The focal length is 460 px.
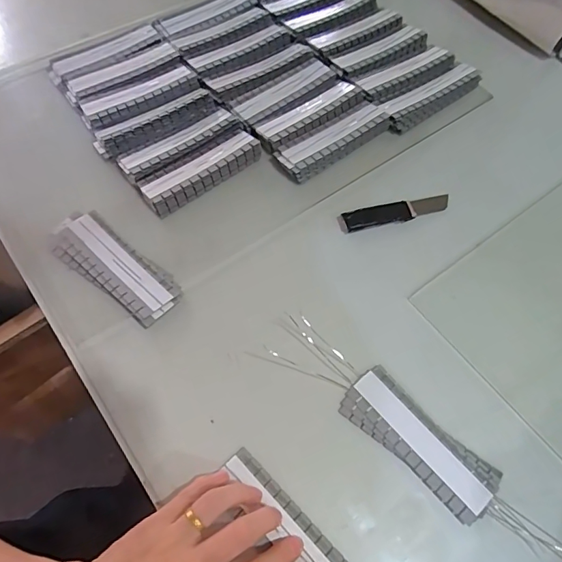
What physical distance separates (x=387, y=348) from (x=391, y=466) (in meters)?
0.096

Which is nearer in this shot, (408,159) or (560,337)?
(560,337)

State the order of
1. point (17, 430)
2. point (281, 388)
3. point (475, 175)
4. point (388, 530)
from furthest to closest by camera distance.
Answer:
point (17, 430) → point (475, 175) → point (281, 388) → point (388, 530)

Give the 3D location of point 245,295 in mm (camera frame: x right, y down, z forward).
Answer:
(-32, 13, 420)

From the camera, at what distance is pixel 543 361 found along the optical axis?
39.1 centimetres

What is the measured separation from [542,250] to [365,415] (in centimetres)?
24.6

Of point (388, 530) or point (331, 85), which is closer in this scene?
point (388, 530)

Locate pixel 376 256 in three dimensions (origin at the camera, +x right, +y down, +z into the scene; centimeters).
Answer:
(9.1, -2.3, 43.7)

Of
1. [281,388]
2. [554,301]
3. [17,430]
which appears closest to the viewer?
[281,388]

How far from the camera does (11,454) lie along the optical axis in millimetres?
1116

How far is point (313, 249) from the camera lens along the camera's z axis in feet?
1.451

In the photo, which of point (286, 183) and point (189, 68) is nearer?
point (286, 183)

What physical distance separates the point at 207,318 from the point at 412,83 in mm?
368

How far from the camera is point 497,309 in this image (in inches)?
16.35

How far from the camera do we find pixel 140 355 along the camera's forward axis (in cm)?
39.3

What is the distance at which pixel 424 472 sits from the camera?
34.8 centimetres

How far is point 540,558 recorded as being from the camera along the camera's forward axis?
1.063 ft

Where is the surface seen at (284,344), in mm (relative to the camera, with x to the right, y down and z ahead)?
(3, 55, 396)

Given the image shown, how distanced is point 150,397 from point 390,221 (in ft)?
0.913

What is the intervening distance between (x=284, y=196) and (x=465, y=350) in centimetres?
22.7

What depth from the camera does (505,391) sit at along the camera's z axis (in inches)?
14.87

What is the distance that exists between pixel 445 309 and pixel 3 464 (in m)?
1.153

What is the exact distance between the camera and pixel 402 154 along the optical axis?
503mm
